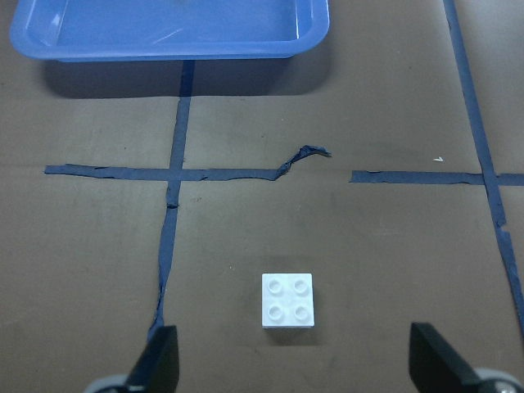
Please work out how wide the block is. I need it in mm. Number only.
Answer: 31
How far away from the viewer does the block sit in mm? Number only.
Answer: 236
